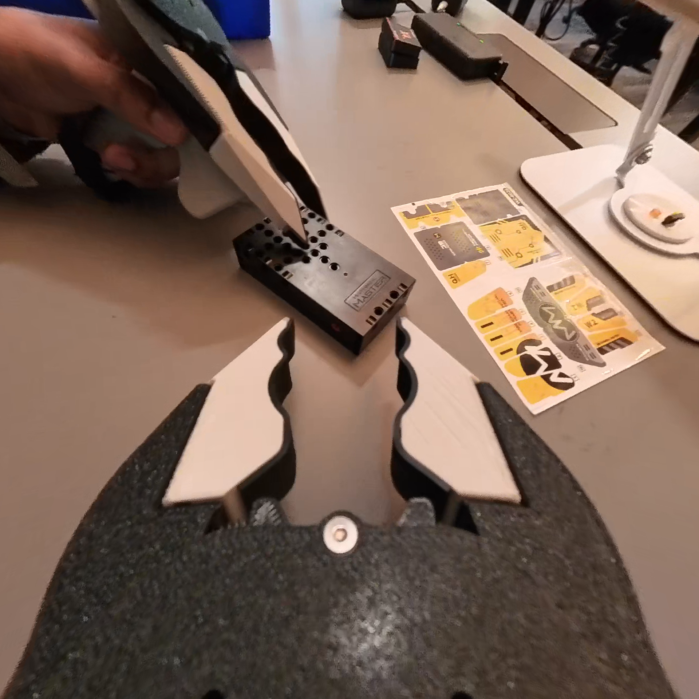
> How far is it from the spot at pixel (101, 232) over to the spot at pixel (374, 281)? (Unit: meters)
0.193 meters
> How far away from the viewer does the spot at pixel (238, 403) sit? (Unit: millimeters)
85 millimeters
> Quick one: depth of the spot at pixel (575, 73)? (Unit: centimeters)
42.3 centimeters
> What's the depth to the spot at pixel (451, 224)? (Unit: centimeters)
24.9 centimeters
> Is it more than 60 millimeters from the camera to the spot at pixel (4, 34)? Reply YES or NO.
YES
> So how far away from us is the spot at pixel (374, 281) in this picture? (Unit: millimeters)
181 millimeters
